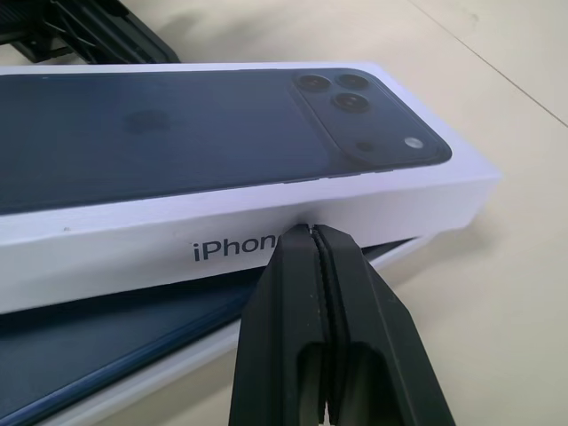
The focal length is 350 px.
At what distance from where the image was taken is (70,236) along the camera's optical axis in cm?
7.9

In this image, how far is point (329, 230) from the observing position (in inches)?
3.48

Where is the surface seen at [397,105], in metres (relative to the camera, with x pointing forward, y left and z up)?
(0.145, -0.049, 0.044)

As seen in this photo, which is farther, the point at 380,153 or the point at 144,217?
the point at 380,153

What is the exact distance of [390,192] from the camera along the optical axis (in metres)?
0.103

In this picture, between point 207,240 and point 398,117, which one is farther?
point 398,117

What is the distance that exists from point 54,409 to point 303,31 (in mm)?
228

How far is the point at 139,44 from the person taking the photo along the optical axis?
0.574 ft

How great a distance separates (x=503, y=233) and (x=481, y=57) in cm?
13.8

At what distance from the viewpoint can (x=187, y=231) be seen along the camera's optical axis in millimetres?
88

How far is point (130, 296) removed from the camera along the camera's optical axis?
10.1 centimetres

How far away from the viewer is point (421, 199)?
0.111m

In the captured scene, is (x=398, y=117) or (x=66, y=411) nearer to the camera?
(x=66, y=411)

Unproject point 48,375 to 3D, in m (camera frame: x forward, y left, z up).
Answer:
(0.087, 0.058, -0.041)

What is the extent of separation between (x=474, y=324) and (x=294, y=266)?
3.58 inches

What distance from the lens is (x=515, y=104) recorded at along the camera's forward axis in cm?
19.8

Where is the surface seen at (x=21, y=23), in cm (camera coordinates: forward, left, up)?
(16.2, 12.1, 8.8)

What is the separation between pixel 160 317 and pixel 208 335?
1.4 centimetres

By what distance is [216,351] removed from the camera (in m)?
0.098

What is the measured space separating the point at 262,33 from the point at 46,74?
137mm

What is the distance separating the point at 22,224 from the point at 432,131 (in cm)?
13.3
